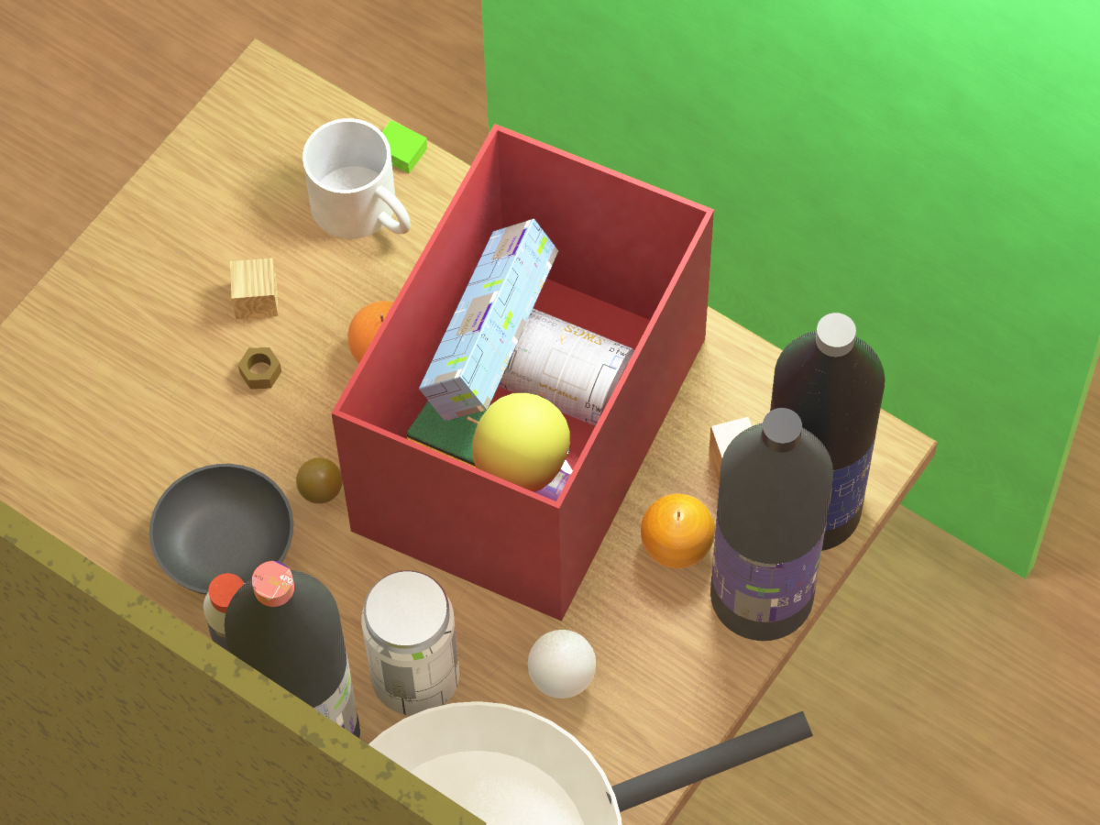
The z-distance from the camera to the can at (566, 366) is 2.59 metres.
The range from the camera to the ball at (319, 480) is 2.59 metres.
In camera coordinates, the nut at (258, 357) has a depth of 2.68 metres.
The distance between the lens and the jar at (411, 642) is 2.40 metres.
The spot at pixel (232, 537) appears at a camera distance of 2.60 metres.
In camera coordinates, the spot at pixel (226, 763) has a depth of 2.10 metres.
